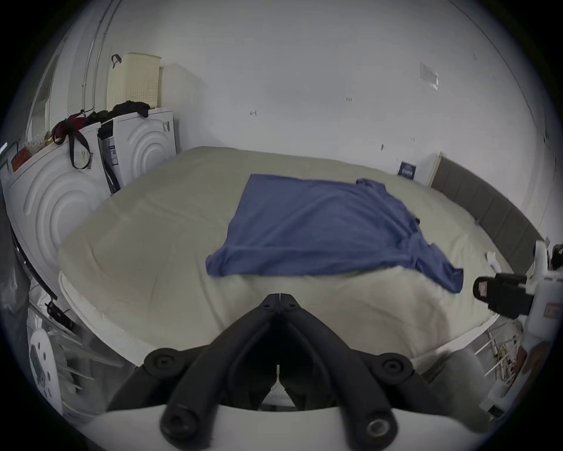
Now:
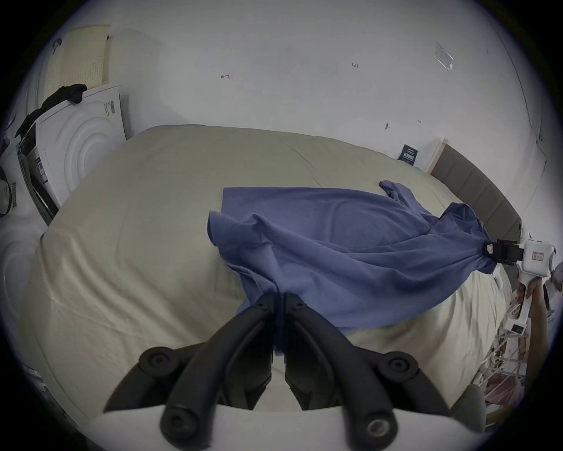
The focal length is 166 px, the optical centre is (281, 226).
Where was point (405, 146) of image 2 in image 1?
[403, 163]
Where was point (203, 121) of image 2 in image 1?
[236, 145]
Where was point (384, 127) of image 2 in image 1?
[380, 148]
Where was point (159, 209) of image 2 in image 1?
[211, 184]
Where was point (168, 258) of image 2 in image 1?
[216, 200]
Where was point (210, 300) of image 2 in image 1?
[234, 213]
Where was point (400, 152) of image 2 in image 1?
[398, 169]
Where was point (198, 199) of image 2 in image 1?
[234, 182]
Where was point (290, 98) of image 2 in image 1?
[301, 129]
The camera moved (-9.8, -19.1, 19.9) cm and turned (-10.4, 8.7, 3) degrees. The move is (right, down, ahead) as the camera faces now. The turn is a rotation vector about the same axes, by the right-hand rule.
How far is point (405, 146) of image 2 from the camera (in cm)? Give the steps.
Match in image 1: (403, 163)
Lens distortion: too large to triangulate
Estimated depth ≈ 90.0 cm
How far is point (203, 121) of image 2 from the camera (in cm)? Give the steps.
Match in image 1: (236, 145)
Lens distortion: too large to triangulate
Estimated depth ≈ 72.2 cm
